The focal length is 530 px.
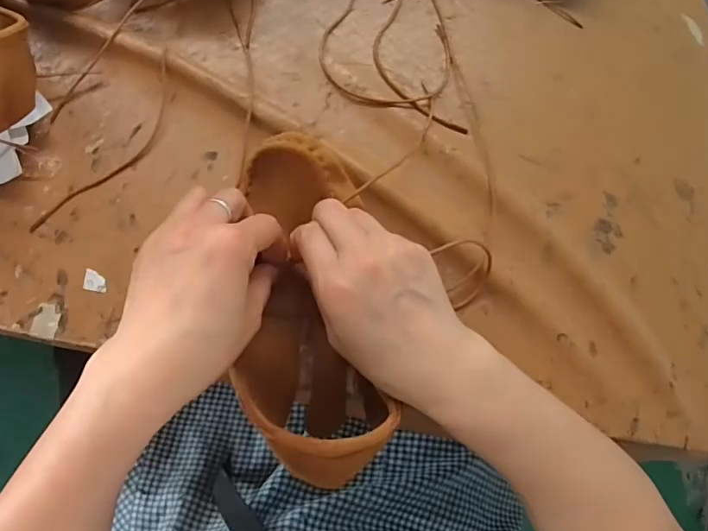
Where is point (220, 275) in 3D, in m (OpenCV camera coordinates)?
(-0.067, 0.005, 0.262)

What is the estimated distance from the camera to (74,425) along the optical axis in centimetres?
23.4

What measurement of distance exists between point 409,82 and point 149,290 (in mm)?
272

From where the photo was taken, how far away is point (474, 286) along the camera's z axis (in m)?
0.381

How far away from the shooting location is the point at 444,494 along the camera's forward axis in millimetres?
439

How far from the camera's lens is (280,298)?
0.357 meters

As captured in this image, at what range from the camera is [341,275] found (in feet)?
0.959

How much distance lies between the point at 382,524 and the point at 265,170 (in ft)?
0.949

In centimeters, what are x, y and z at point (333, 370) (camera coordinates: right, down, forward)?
(-1.3, 7.0, 35.2)

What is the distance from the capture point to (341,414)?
354 millimetres

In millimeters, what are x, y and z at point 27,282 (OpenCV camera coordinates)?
(-232, 8, 330)

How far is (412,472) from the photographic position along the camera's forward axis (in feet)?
1.446

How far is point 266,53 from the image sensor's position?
39.9 centimetres

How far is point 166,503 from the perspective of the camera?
0.415m
